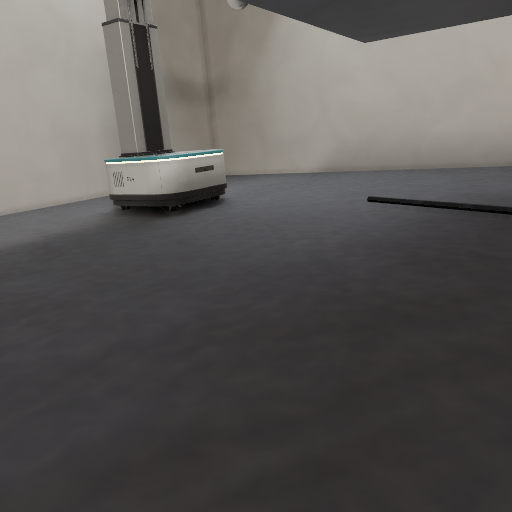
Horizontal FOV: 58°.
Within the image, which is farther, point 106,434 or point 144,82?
point 144,82

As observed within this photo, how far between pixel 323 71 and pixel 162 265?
2641 mm

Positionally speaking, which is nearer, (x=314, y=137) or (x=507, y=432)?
(x=507, y=432)

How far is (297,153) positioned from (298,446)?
3.32 metres

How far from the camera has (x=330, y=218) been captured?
1637 mm

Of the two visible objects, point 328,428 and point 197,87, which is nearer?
point 328,428

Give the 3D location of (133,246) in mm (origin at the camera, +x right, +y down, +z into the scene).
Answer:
(-388, -30, 1451)

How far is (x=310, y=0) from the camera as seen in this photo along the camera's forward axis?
4.566 ft

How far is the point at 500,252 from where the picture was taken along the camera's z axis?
105.4 cm

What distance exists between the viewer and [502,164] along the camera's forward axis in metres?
2.86

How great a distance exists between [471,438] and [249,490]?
0.732 feet

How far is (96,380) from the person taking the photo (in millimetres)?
624

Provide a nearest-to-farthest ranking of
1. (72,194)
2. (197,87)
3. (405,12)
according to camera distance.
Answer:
1. (405,12)
2. (72,194)
3. (197,87)

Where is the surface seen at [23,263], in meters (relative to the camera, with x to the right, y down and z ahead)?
(-0.684, 0.022, 1.346)

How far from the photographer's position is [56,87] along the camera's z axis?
2750 mm

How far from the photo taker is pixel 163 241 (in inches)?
58.56

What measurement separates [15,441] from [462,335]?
594 millimetres

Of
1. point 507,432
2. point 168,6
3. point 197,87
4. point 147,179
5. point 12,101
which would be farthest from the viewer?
point 197,87

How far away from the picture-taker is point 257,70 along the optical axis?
361.4 centimetres

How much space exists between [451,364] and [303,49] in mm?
3239

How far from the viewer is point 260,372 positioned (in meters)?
0.61

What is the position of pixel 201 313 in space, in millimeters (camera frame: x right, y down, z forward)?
(-99, 105, 835)

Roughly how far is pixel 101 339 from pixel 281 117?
3.13m
